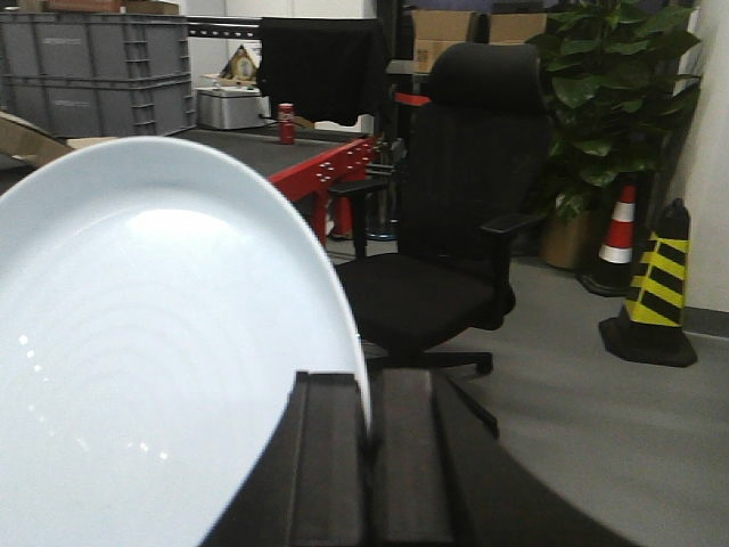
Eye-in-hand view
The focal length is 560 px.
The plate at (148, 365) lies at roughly 0.6 ft from the camera.
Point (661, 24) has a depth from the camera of 7.6 ft.
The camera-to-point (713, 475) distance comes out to 5.2 ft.
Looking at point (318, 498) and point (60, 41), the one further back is point (60, 41).
